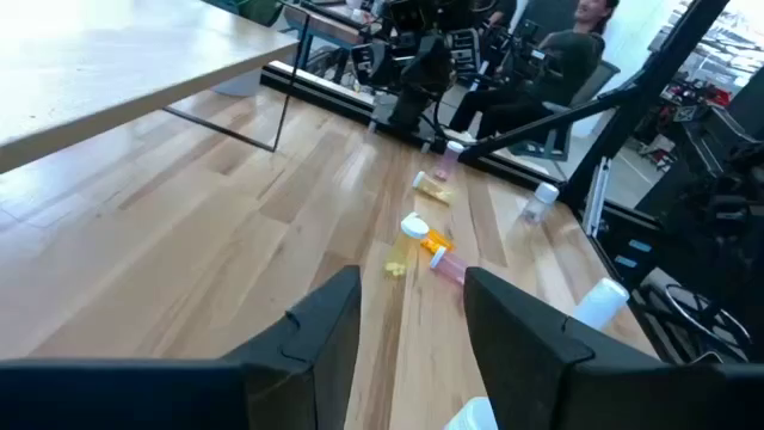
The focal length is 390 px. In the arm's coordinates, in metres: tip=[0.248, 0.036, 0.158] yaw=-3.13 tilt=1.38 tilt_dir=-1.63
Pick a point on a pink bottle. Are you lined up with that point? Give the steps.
Pink bottle: at (447, 263)
Where the gripper would land if it went straight down: below the image
Offset right in the image ≈ 0.122 m
Offset up in the image ≈ 0.261 m
Image right, in the arm's axes = (cos(yaw), sin(yaw)) = (cos(-3.13), sin(-3.13)) = (-1.000, -0.012)
Image up, in the arm's axes = (-sin(yaw), cos(yaw)) = (0.012, -1.000)
Move = offset right × image right + offset up × image up = 0.122 × (-1.000, -0.012) + 0.261 × (0.012, -1.000) = (-0.119, -0.262) m
Goal = tip + move = (0.248, 0.036) + (-0.119, -0.262) = (0.129, -0.226) m
Distance to move = √((-0.119)² + (-0.262)²) = 0.288 m
Lined up (within 0.02 m)? 0.288 ≥ 0.02, so no
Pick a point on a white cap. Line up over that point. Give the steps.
White cap: at (414, 227)
Where the gripper would land if it went straight down: below the image
Offset right in the image ≈ 0.075 m
Offset up in the image ≈ 0.278 m
Image right, in the arm's axes = (cos(yaw), sin(yaw)) = (cos(-3.13), sin(-3.13)) = (-1.000, -0.012)
Image up, in the arm's axes = (-sin(yaw), cos(yaw)) = (0.012, -1.000)
Move = offset right × image right + offset up × image up = 0.075 × (-1.000, -0.012) + 0.278 × (0.012, -1.000) = (-0.072, -0.279) m
Goal = tip + move = (0.248, 0.036) + (-0.072, -0.279) = (0.176, -0.243) m
Distance to move = √((-0.072)² + (-0.279)²) = 0.288 m
Lined up to begin with (within 0.02 m)? 0.288 ≥ 0.02, so no
